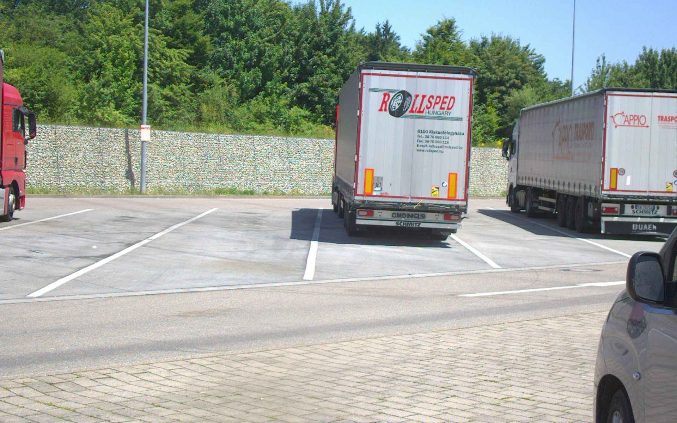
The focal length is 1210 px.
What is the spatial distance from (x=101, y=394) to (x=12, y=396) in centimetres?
56

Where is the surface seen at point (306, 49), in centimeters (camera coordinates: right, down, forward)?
(-145, -766, 5918)

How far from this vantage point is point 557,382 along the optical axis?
28.7 ft

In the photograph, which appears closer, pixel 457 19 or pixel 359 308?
pixel 359 308

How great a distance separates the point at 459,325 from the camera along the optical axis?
504 inches

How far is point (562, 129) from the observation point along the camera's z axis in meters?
39.2

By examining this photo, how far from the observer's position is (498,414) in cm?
754

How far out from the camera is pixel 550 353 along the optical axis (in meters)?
10.1

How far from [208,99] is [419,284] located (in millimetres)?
37472

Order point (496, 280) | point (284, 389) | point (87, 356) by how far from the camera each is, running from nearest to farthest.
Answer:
point (284, 389)
point (87, 356)
point (496, 280)

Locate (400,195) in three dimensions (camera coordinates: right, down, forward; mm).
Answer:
(1411, -253, 26723)

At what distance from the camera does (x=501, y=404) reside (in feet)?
25.7

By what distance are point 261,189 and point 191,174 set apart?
10.6 feet

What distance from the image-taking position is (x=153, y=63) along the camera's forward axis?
5272cm

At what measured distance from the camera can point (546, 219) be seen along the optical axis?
41235 mm

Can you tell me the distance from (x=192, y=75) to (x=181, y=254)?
3168 cm

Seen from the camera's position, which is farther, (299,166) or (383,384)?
(299,166)

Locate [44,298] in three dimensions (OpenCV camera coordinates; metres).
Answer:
(-3.75, 1.17, 15.55)

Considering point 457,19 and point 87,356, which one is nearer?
point 87,356

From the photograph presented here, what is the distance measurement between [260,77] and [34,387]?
49421mm

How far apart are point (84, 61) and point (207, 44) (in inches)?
260

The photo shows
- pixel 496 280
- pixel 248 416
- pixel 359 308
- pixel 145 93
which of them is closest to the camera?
pixel 248 416

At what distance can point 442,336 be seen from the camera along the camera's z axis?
10802 millimetres
